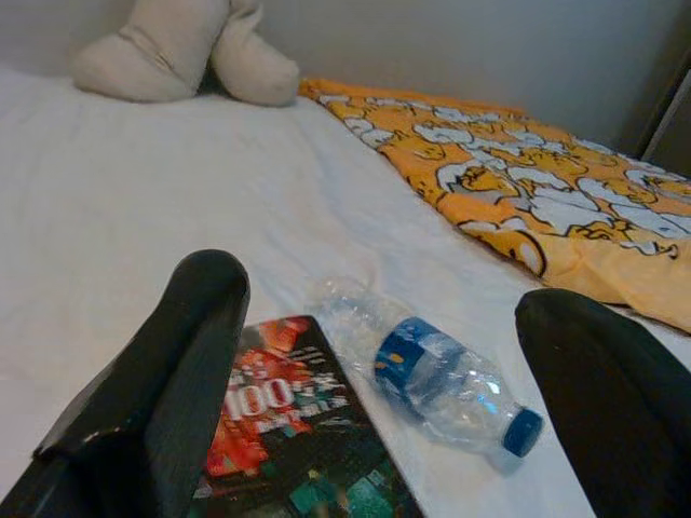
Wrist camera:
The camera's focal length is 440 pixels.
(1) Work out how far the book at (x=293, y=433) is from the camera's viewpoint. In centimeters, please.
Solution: 28.5 cm
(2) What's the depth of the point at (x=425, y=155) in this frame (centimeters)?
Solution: 84.1 cm
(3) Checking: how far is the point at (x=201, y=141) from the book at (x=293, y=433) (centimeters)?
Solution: 60.0 cm
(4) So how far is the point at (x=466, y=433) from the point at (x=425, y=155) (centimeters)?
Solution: 62.3 cm
